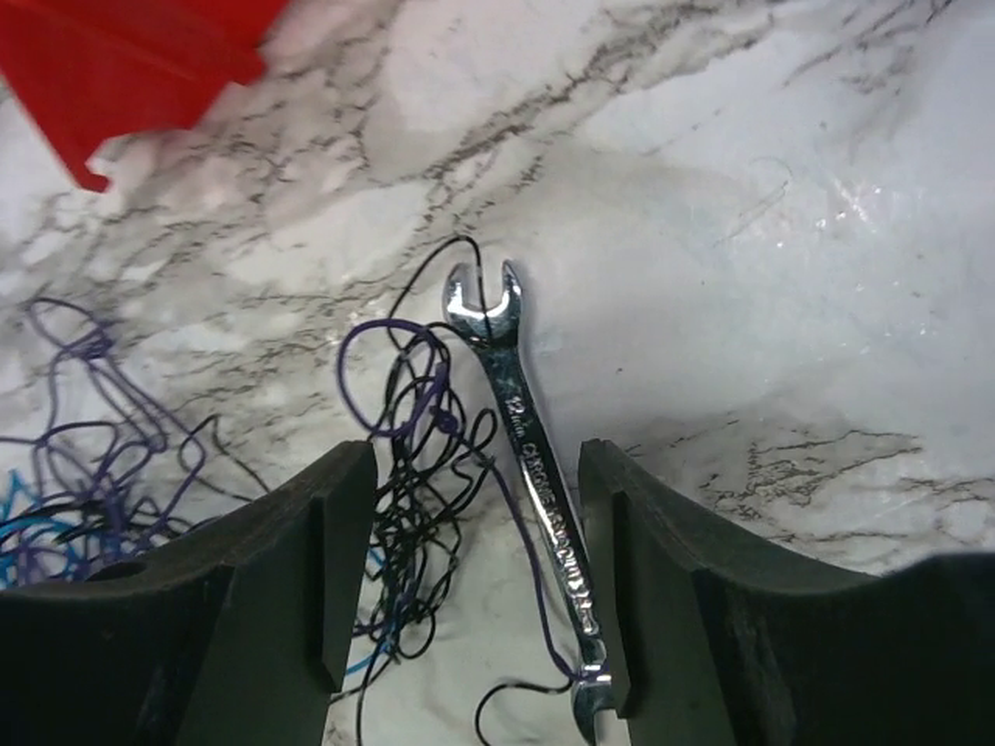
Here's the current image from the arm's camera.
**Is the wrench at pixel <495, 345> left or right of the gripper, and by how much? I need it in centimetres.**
It's 0.5 cm to the right.

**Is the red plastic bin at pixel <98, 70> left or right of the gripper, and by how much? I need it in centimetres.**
It's 9.6 cm to the left.

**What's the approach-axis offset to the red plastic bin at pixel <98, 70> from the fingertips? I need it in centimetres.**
Still 7.8 cm.

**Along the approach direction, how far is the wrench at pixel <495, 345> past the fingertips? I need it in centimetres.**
That'd be 3.7 cm.

